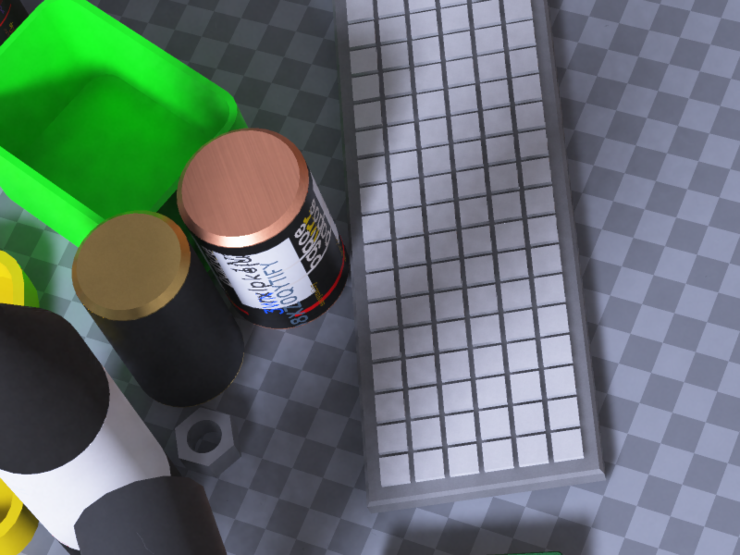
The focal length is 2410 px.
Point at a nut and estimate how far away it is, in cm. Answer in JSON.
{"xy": [203, 426], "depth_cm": 135.6}
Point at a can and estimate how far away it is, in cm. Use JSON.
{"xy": [158, 308], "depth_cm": 126.9}
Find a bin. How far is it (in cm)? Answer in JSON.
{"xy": [99, 119], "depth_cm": 147.4}
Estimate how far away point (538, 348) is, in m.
1.329
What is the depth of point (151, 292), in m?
1.270
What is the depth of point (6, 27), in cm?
144.4
